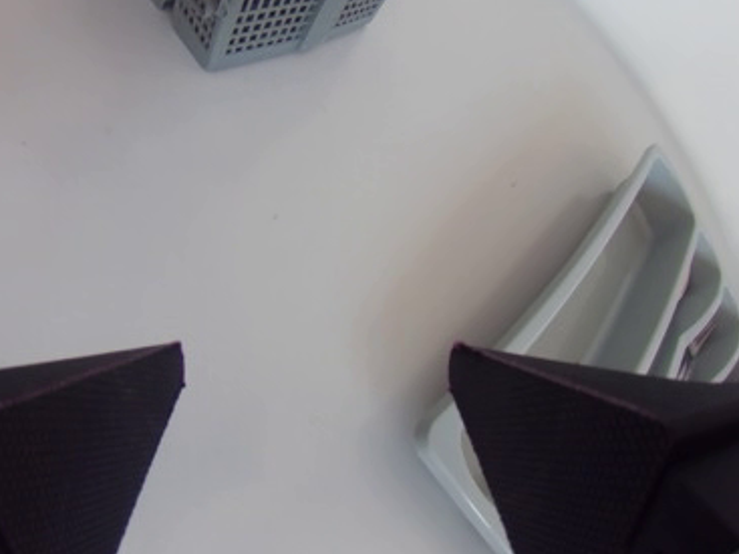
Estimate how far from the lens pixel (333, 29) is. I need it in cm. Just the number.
26.4

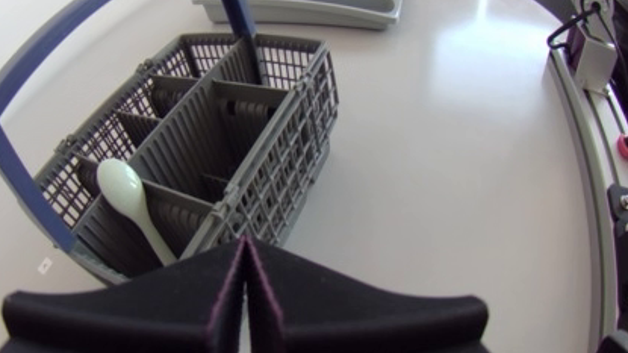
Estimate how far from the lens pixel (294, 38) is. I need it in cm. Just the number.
25.8

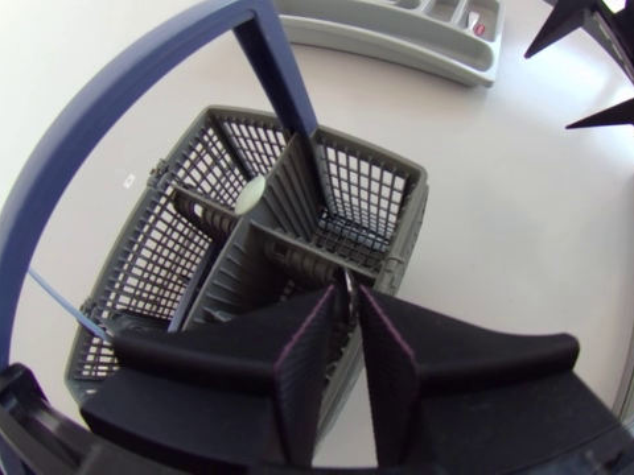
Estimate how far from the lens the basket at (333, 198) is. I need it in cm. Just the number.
21.3

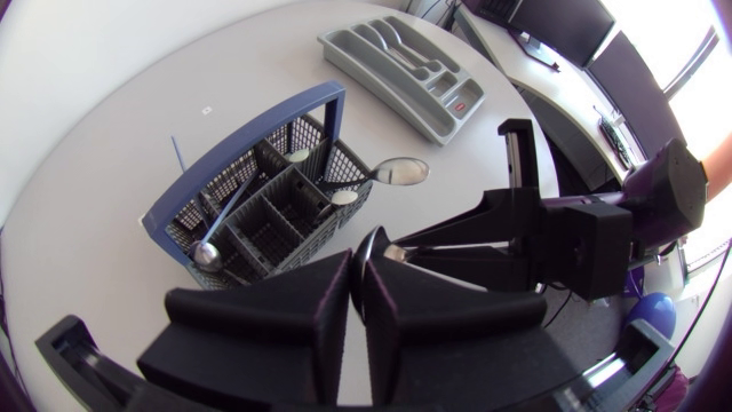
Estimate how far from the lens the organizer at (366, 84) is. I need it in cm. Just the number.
51.0

